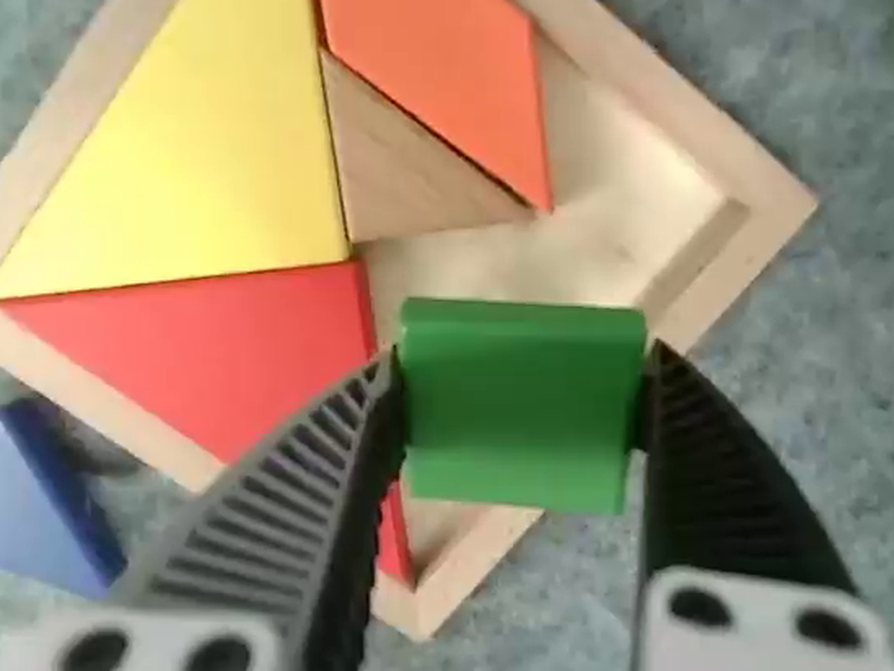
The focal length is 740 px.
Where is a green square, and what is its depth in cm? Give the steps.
Location: (520, 425)
Edge pixels: (405, 398), (635, 412)
Apparent size = √((635 − 405)² + (412 − 398)²) = 230 px
Physical size ≈ 3.4 cm
Depth = focal length × physical size / apparent size = 740 × 3.4 / 230 = 10.9 cm
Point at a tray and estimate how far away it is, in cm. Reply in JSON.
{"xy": [772, 199], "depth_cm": 13.3}
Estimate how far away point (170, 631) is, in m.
0.07
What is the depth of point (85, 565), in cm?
14.7
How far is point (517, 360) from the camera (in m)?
0.11
